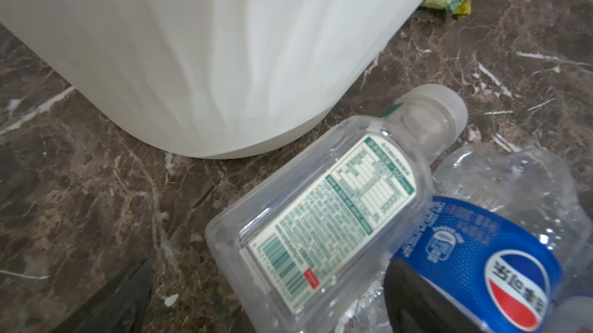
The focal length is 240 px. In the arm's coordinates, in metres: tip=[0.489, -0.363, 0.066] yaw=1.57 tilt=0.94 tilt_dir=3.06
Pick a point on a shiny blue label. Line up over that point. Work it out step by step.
Shiny blue label: at (477, 256)
Spot straight below the gripper: (266, 273)
Gap right in the image ≈ 0.089 m
Gap up in the image ≈ 0.005 m
Image right, in the arm's axes = (cos(yaw), sin(yaw)) = (cos(1.57), sin(1.57)) = (0.001, 1.000)
Image up, in the arm's axes = (-sin(yaw), cos(yaw)) = (-1.000, 0.001)
Move = gap right × image right + gap up × image up = 0.089 × (0.001, 1.000) + 0.005 × (-1.000, 0.001) = (-0.005, 0.089) m
Goal = tip + move = (0.489, -0.363) + (-0.005, 0.089) = (0.484, -0.274) m
Distance to move = √((-0.005)² + 0.089²) = 0.089 m
Lined up before the move (within 0.02 m)? 0.089 ≥ 0.02, so no
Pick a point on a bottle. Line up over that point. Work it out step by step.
Bottle: at (303, 243)
Spot straight below the gripper: (266, 273)
Gap right in the image ≈ 0.012 m
Gap up in the image ≈ 0.009 m
Image right, in the arm's axes = (cos(yaw), sin(yaw)) = (cos(1.57), sin(1.57)) = (0.001, 1.000)
Image up, in the arm's axes = (-sin(yaw), cos(yaw)) = (-1.000, 0.001)
Move = gap right × image right + gap up × image up = 0.012 × (0.001, 1.000) + 0.009 × (-1.000, 0.001) = (-0.009, 0.012) m
Goal = tip + move = (0.489, -0.363) + (-0.009, 0.012) = (0.480, -0.351) m
Distance to move = √((-0.009)² + 0.012²) = 0.015 m
Lined up before the move (within 0.02 m)? 0.015 < 0.02, so yes
